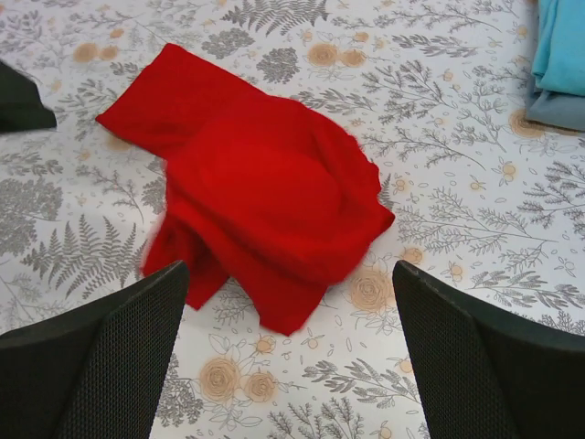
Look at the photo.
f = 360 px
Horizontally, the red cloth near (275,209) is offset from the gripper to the left.
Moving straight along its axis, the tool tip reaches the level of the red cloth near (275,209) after 12 centimeters.
